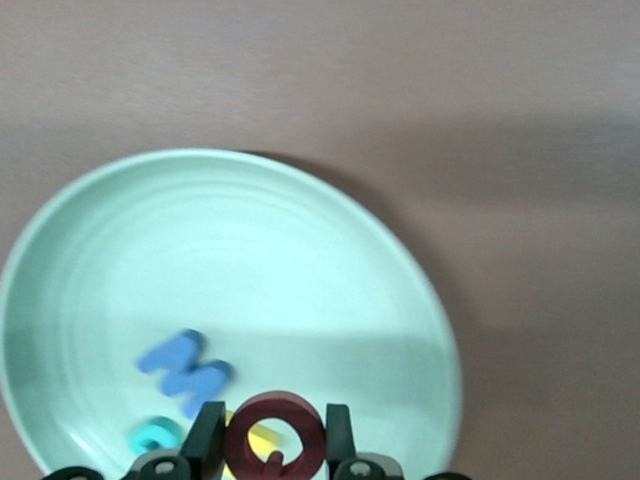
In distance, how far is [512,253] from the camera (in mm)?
199

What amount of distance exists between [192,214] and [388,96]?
0.094m

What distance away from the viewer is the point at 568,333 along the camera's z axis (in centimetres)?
20.4

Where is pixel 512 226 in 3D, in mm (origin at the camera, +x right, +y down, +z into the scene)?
(78, -5, 197)

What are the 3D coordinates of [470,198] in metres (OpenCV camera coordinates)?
(0.060, -0.017, 0.196)

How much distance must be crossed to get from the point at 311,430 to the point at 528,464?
13.2cm

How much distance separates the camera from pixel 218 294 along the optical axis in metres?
0.214

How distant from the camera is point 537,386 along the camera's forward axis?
0.210m

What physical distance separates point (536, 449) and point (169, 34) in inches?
9.47

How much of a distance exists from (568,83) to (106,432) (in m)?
0.257

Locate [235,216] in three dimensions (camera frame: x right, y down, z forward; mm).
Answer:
(-36, -9, 203)

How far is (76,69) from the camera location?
0.203 meters

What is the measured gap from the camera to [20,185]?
0.715 feet

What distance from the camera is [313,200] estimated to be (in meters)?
0.186

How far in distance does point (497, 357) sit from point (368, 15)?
15.0cm

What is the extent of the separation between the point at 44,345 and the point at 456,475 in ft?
0.637

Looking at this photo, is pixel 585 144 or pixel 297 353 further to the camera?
pixel 297 353

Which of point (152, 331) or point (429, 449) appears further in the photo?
point (152, 331)

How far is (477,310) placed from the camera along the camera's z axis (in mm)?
206

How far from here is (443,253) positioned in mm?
202
